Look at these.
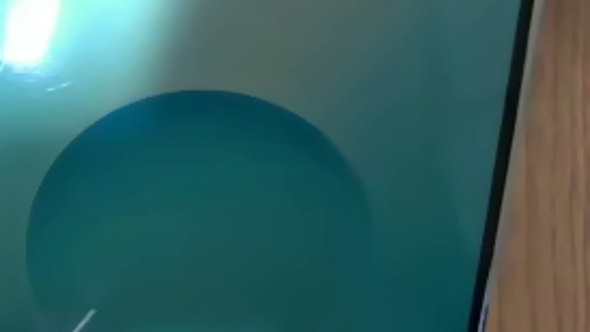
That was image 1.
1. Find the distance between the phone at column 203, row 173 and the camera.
Roughly 7.8 cm from the viewpoint.
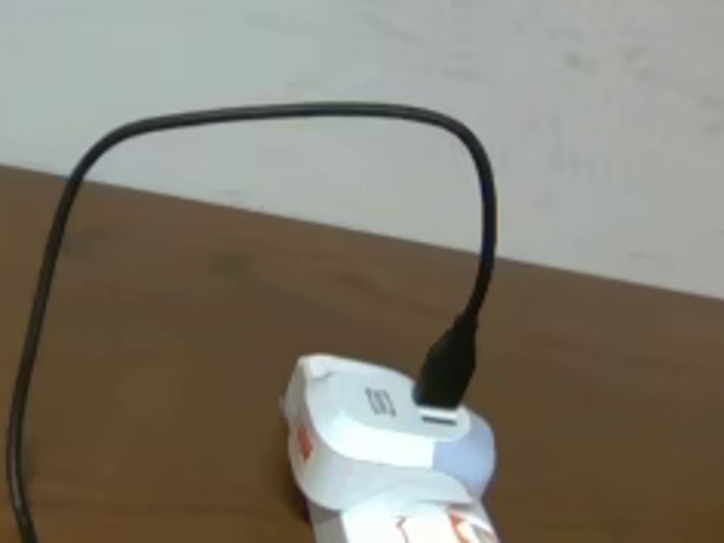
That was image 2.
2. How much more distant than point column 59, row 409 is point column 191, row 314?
That's about 10.4 cm.
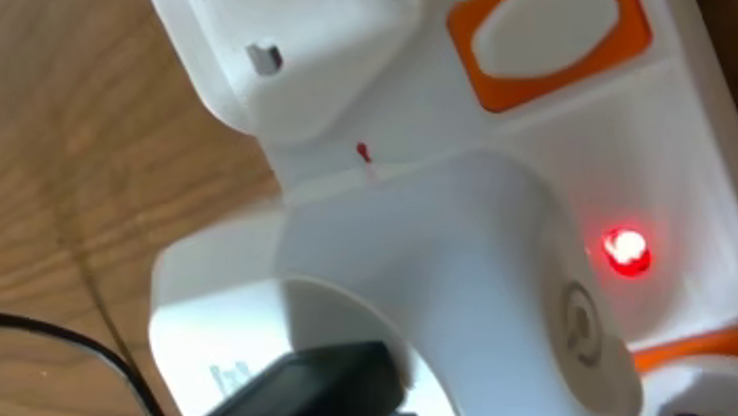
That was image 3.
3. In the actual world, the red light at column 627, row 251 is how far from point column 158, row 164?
Somewhere around 12.4 cm.
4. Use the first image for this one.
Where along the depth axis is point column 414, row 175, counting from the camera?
Looks like 8.3 cm.
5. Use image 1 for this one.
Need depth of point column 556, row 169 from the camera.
26.8 cm.
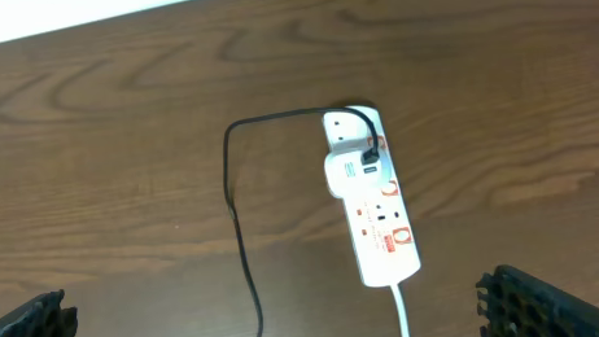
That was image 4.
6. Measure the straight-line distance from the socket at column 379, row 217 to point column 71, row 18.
They're about 47.8 cm apart.
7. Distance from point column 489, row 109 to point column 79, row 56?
53.8 cm
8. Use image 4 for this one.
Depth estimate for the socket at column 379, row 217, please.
About 47.7 cm.
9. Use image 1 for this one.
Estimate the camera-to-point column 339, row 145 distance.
The depth is 8.0 cm.
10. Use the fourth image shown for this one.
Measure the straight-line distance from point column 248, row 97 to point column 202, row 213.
Around 15.7 cm.
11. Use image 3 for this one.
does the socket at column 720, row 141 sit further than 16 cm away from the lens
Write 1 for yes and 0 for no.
0
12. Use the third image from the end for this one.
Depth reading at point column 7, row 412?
Looks like 38.2 cm.
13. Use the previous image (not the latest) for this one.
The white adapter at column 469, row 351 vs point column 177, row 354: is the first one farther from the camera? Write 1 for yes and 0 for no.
0
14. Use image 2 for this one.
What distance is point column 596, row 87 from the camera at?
64.4 cm from the camera.
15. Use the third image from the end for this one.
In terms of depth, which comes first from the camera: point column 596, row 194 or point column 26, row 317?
Point column 26, row 317 is in front.
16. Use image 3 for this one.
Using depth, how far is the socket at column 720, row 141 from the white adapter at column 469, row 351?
It comes to 4.4 cm.
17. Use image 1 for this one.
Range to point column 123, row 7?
Its depth is about 7.1 cm.
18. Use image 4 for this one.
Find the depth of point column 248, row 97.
The depth is 53.5 cm.
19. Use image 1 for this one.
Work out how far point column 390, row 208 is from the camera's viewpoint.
About 8.4 cm.
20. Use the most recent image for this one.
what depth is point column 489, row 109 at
It's about 53.2 cm away.
